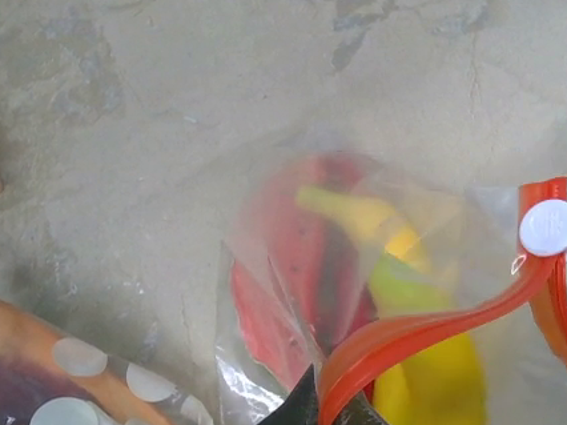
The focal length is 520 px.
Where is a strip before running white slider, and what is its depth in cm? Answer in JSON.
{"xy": [549, 227], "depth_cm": 13.3}
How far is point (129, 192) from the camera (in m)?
0.353
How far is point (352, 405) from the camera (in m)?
0.107
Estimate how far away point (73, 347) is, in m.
0.282
